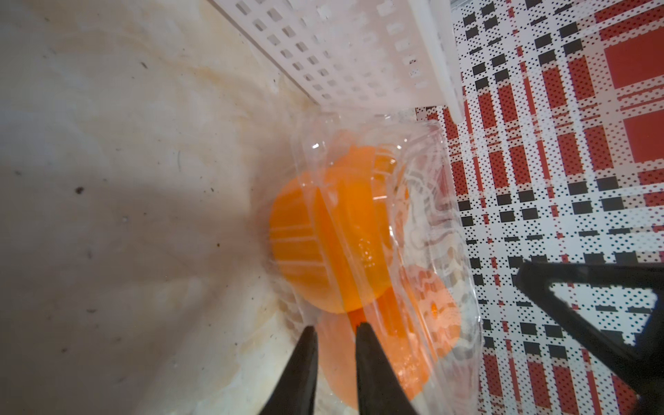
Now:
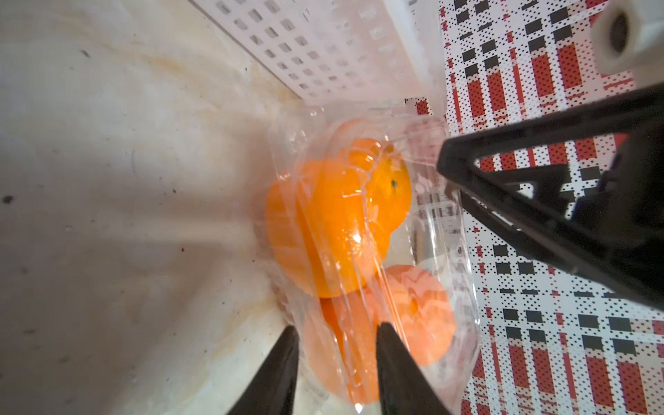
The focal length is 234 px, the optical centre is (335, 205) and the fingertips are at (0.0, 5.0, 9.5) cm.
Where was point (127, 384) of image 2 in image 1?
[169, 369]
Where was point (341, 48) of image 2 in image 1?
[365, 59]
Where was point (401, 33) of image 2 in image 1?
[428, 43]
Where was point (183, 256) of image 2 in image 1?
[218, 250]
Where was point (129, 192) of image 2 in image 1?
[175, 188]
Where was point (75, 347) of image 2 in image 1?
[127, 328]
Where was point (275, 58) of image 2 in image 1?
[302, 70]
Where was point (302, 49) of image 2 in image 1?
[328, 62]
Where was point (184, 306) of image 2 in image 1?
[218, 298]
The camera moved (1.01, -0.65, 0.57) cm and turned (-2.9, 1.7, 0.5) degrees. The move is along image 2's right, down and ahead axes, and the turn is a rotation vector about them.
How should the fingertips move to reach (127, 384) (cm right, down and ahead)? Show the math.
Same point in image 1: (169, 369)
Lens distortion: small
Corrected for the turn = (169, 369) rotated by (2.9, -1.7, -0.5) degrees = (166, 357)
Parallax in x = 166 − 127 = 39 px
Pixels from centre = 166 − 335 = -169 px
Depth = (focal length × move right − pixels from centre × move ahead) ÷ parallax = (234 × 1.01 − (-169) × 0.57) ÷ 39 = (236.34 − (-96.33)) ÷ 39 = 332.67 ÷ 39 = 8.5 cm
Right of the camera ≈ -7.6 cm
Down from the camera ≈ 6.1 cm
From the fingertips = (right, down, depth) − fingertips = (-7.6, 6.1, 8.5) − (0.0, 5.0, 9.5) = (-7.6, 1.1, -1.0) cm
Between the fingers? no
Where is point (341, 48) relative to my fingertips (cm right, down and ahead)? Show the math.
Same point in image 1: (365, 59)
Lens distortion: small, but non-square pixels can throw off triangulation
Estimated depth ≈ 12.8 cm
Right of the camera ≈ 0.3 cm
Down from the camera ≈ -8.1 cm
From the fingertips = (right, down, depth) − fingertips = (0.3, -8.1, 12.8) − (0.0, 5.0, 9.5) = (0.3, -13.1, 3.3) cm
Between the fingers? no
